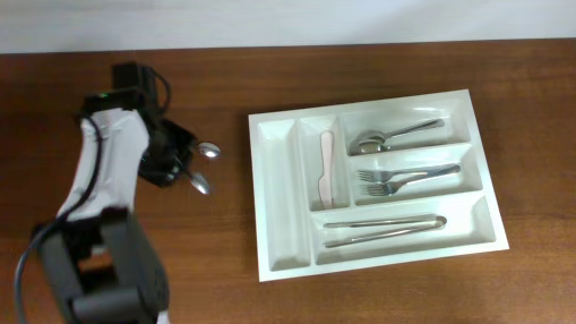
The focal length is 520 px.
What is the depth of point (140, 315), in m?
0.54
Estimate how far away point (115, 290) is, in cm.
52.1
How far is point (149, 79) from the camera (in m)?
0.76
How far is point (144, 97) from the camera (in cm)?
66.7
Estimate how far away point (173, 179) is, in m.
0.83
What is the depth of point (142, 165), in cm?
82.3
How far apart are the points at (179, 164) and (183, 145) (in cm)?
3.2
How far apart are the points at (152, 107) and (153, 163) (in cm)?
13.2
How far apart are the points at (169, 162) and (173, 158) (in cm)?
1.0
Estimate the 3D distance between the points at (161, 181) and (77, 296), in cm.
32.4
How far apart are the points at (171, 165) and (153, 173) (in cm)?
3.1
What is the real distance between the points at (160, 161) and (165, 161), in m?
0.01
